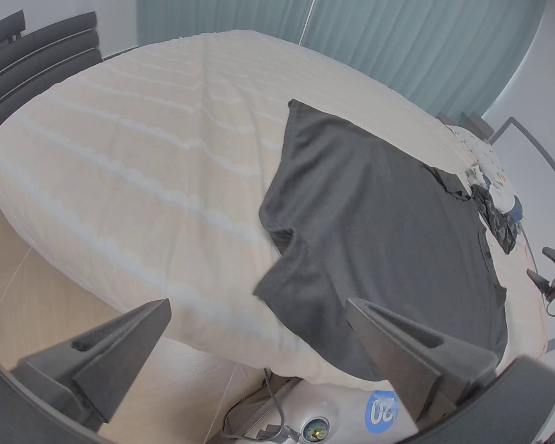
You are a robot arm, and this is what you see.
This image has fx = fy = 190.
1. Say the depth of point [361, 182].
The camera is 10.8 in from point [361, 182].
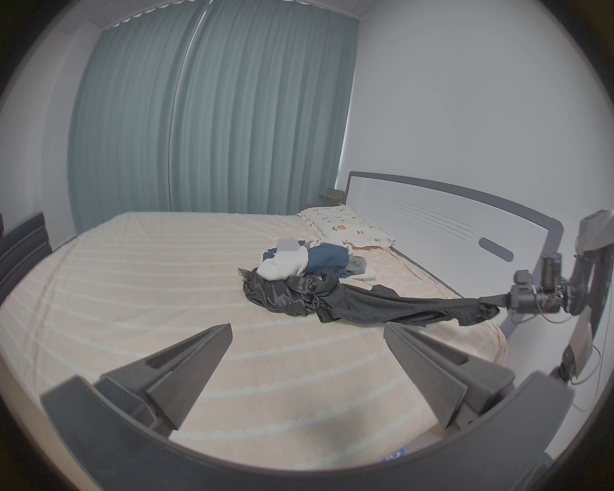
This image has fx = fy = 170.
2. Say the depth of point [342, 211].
The camera is 51.8 in from point [342, 211].
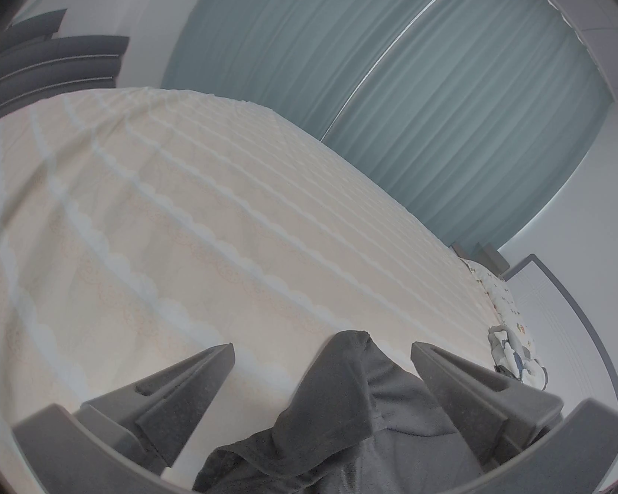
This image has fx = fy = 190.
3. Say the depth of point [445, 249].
The camera is 36.6 in from point [445, 249].
